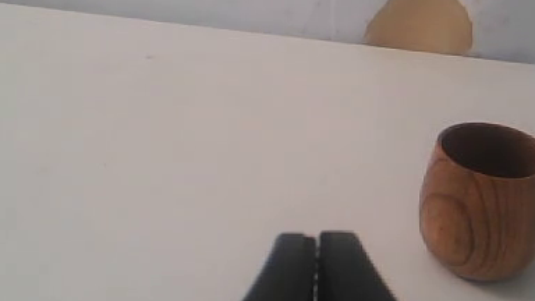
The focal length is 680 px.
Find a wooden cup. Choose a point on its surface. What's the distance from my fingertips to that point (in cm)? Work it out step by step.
Where the fingertips would meet: pixel (313, 270), depth ≈ 12.0 cm
Wooden cup: pixel (488, 180), depth ≈ 30.4 cm
Ahead = object depth − fingertip depth = 30.4 − 12.0 = 18.4 cm
Right of the fingertips ≈ 8.0 cm
Down from the fingertips ≈ 0.9 cm
Straight-line distance = √(ahead² + right² + down²) = √(18.4² + 8.0² + 0.9²) = 20.1 cm
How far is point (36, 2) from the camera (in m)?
0.680
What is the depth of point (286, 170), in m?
0.425
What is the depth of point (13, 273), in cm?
33.1
